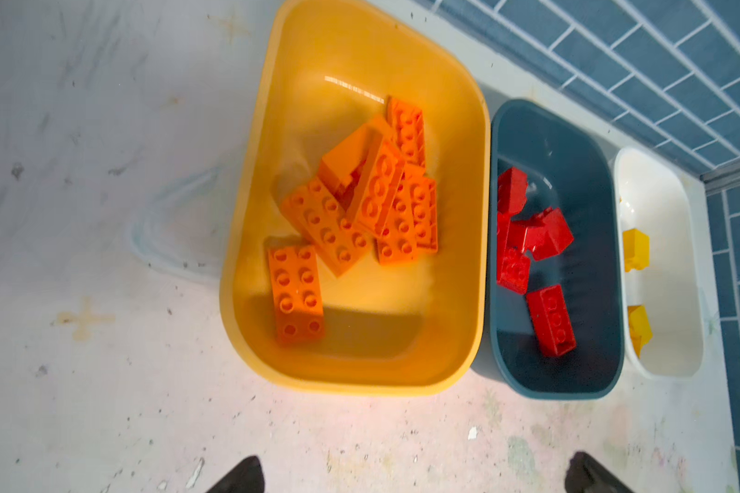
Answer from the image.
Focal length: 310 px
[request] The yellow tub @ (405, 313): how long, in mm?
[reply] around 246mm
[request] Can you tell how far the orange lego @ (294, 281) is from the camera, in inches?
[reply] around 8.7in
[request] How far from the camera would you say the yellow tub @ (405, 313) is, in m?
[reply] around 0.268m
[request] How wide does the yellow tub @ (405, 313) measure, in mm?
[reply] around 165mm
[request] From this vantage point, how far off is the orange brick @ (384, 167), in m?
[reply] around 0.242m
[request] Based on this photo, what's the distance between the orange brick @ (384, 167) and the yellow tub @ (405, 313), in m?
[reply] around 0.113m
